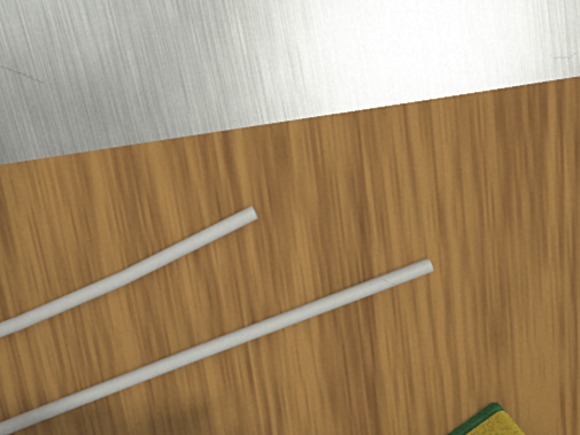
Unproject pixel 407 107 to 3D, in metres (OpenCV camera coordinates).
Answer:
(0.044, -0.042, 0.224)

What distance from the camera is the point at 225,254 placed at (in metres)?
0.230

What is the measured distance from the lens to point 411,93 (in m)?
0.224

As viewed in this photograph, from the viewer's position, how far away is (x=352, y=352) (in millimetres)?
243

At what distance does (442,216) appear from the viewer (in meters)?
0.234

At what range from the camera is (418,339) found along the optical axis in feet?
0.801

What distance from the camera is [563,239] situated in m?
0.240

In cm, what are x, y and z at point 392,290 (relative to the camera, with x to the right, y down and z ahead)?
(4.1, 3.0, 23.9)

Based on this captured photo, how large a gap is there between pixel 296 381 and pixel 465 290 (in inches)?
3.12

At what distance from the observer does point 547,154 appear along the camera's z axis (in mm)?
232

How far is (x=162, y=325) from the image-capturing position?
235 millimetres

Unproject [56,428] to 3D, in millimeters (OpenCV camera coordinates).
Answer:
(-100, 91, 240)

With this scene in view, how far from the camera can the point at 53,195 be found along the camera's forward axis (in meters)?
0.220
